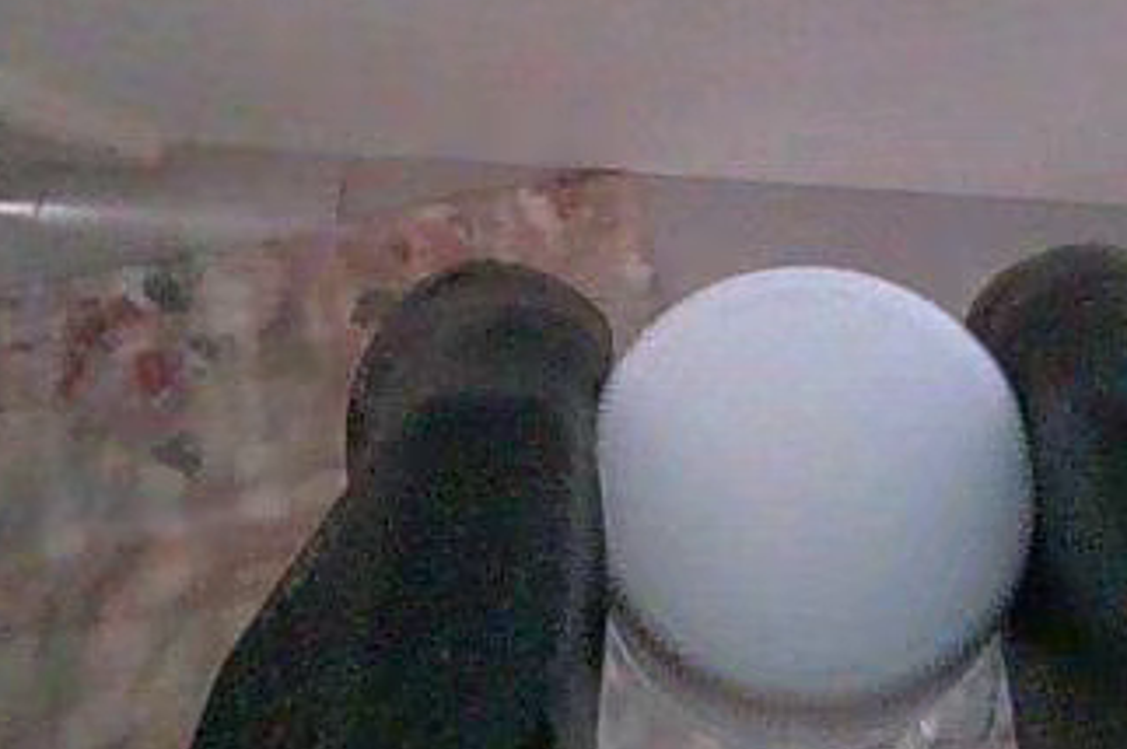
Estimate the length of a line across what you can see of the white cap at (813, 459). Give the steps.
Real size: about 2.6 cm
Endpoints: (794, 271), (839, 707)
Size in the image = sqrt((839 - 794)^2 + (707 - 271)^2) = 438 px
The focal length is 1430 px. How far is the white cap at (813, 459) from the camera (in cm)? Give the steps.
Distance from the camera = focal length * real size / size in the image = 1430 * 2.6 / 438 = 8.5 cm
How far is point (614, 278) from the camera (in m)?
0.645
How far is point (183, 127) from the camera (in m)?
0.616
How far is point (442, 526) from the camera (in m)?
0.066
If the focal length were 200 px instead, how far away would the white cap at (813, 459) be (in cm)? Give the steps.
Distance from the camera = focal length * real size / size in the image = 200 * 2.6 / 438 = 1.2 cm
